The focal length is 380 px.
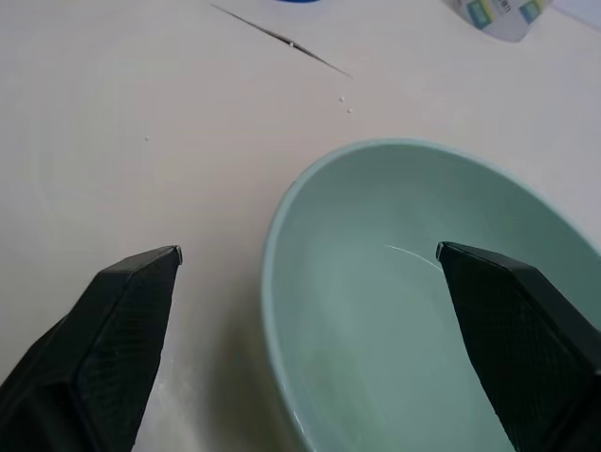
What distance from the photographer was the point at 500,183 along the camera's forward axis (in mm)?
157

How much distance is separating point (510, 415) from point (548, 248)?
0.110 metres

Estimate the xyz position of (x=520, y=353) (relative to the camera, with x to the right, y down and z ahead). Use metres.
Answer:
(0.040, 0.023, 0.068)

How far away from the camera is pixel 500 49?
1.156 ft

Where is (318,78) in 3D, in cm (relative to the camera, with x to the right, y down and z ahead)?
(1.2, -9.4, 23.9)

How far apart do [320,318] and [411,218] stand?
6.0 cm

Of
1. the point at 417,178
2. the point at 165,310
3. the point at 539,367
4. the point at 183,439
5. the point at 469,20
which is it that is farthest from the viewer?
the point at 469,20

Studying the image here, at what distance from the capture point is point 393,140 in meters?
0.139

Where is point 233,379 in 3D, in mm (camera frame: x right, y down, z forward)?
(-23, 54, 130)

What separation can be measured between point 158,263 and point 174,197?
84 mm

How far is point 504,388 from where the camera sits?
74 millimetres

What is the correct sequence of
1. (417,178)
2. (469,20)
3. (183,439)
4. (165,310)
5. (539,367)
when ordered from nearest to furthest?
(539,367)
(165,310)
(183,439)
(417,178)
(469,20)

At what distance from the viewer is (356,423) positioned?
0.134 meters

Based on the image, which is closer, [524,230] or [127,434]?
[127,434]

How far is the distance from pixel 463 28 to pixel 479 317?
353mm

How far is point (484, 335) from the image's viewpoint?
8.0cm

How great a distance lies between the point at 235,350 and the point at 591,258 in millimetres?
145

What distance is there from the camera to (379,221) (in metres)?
0.163

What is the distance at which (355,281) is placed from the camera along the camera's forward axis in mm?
160

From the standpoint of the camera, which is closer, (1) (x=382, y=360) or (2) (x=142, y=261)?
(2) (x=142, y=261)

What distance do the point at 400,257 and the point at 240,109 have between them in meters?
0.115

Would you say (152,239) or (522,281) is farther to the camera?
(152,239)

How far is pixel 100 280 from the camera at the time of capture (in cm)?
7.1
